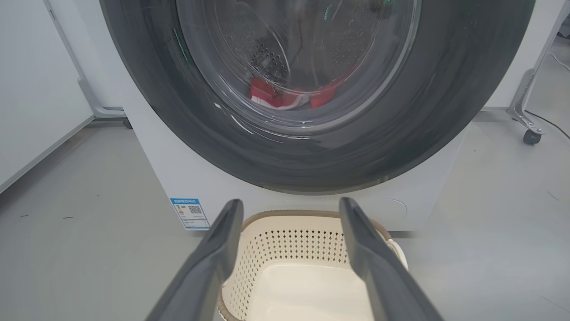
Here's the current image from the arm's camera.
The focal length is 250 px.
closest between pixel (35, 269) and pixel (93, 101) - Pixel (35, 269)
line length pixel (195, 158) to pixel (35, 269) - 544 mm
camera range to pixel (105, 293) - 519 mm
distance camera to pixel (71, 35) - 998 mm
